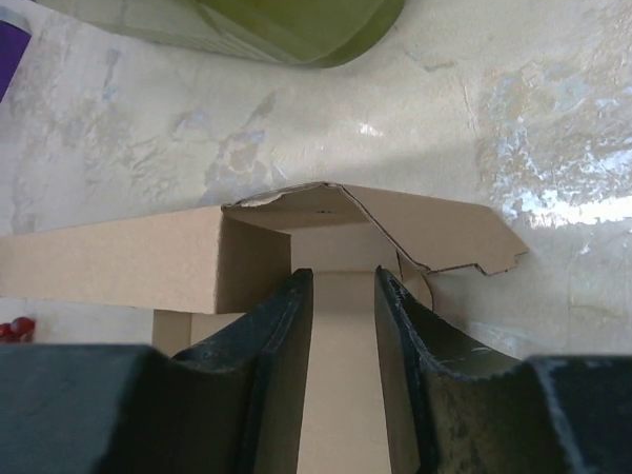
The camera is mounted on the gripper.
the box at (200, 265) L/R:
Left
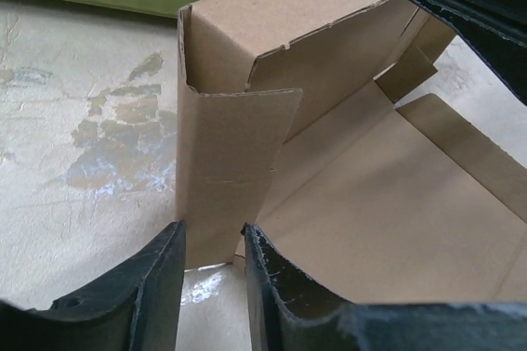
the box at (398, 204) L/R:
Right
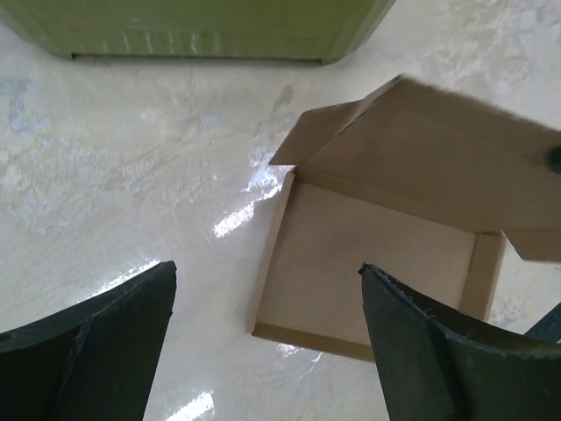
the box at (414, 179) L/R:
Right
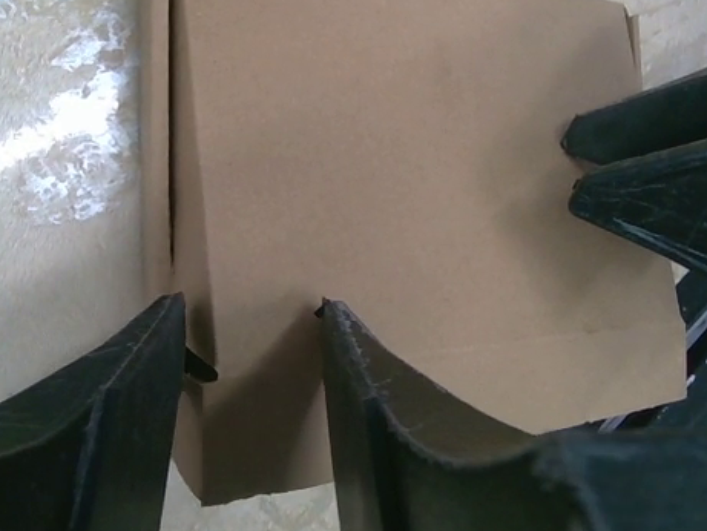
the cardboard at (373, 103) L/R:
Right
